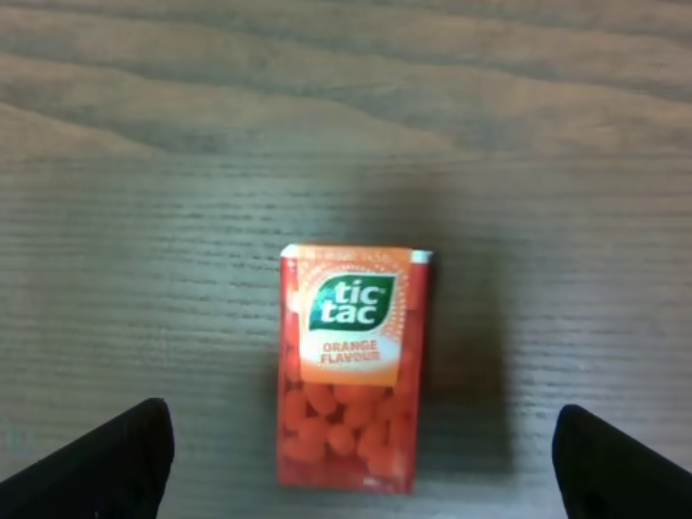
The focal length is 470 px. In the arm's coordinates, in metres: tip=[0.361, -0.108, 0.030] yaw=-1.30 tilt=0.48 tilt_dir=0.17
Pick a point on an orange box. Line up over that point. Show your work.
Orange box: at (353, 368)
Spot straight below the gripper: (355, 404)
Offset right in the image ~ 0.000 m
Offset up in the image ~ 0.009 m
Image right, in the arm's axes = (cos(yaw), sin(yaw)) = (cos(-1.30), sin(-1.30)) = (0.267, -0.964)
Image up, in the arm's axes = (-sin(yaw), cos(yaw)) = (0.964, 0.267)
Move = offset right * image right + offset up * image up = 0.000 * (0.267, -0.964) + 0.009 * (0.964, 0.267) = (0.009, 0.002) m
New position = tip + move = (0.361, -0.108) + (0.009, 0.002) = (0.370, -0.106) m
Distance to move = sqrt(0.009**2 + 0.002**2) = 0.009 m
Lined up before moving (within 0.02 m)? 0.009 < 0.02, so yes
